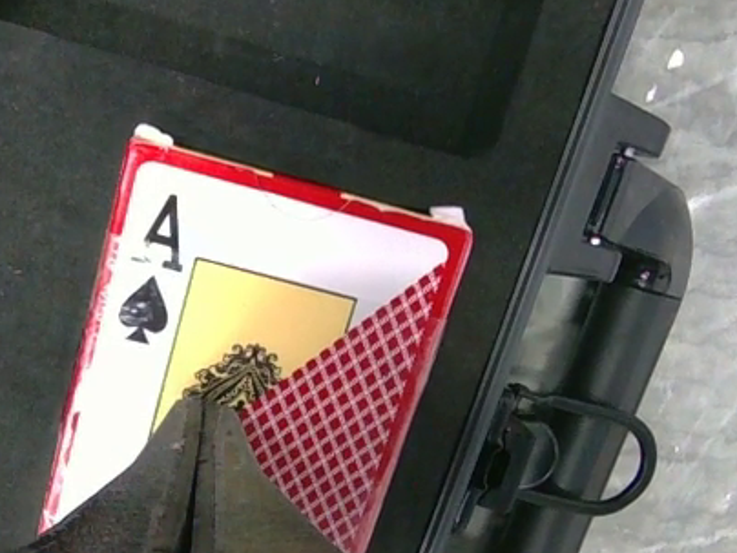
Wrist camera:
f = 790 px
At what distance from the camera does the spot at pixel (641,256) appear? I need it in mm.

195

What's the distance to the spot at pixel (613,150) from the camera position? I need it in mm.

170

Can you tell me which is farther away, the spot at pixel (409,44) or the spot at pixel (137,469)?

spot at pixel (409,44)

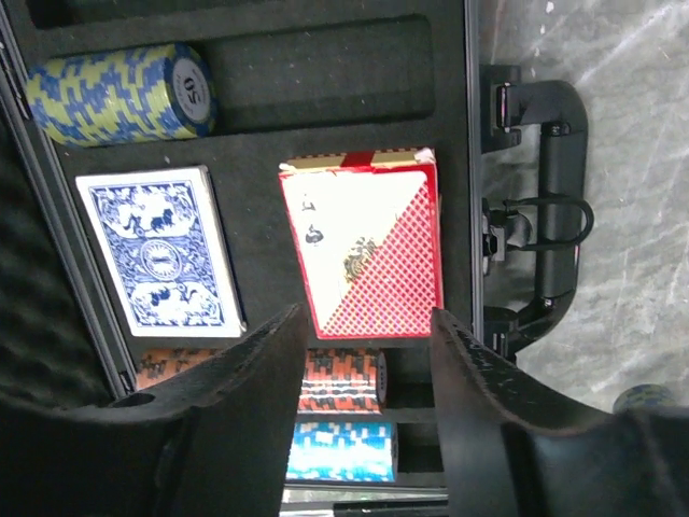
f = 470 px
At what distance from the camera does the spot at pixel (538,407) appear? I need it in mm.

69

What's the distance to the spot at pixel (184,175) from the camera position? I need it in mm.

222

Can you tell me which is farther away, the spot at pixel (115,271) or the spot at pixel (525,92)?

spot at pixel (115,271)

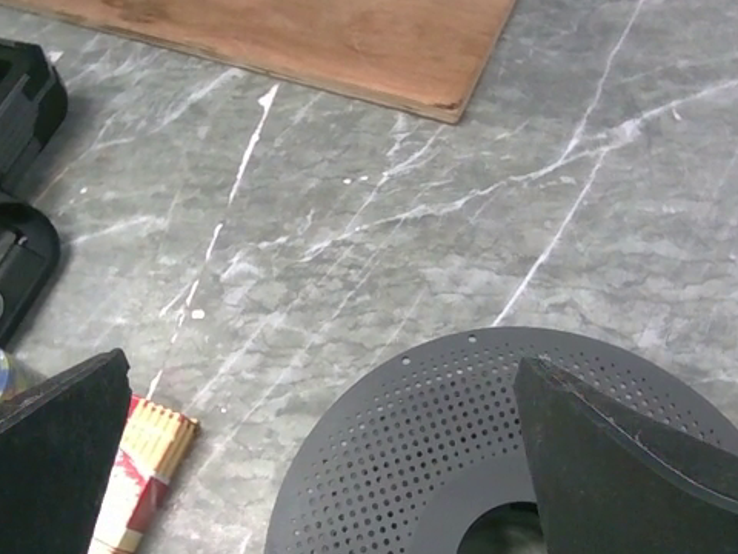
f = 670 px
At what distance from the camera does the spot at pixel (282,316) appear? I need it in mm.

375

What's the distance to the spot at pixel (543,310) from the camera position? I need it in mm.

365

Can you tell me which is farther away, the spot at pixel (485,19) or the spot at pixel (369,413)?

spot at pixel (485,19)

